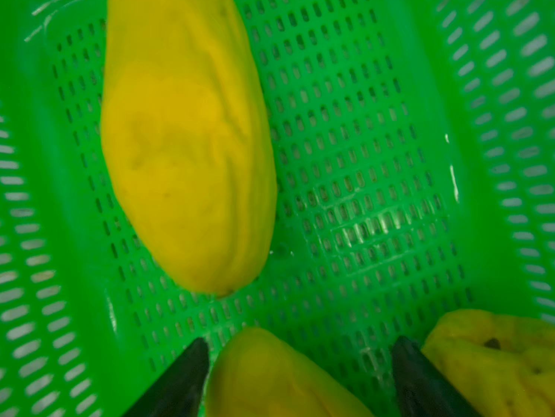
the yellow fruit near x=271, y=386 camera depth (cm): 9.3
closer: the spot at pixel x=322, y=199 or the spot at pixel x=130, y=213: spot at pixel x=130, y=213
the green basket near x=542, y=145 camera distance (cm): 8.2
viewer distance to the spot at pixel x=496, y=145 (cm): 9.8
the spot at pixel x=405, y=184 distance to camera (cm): 12.0
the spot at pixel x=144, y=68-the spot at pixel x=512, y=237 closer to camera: spot at pixel x=144, y=68
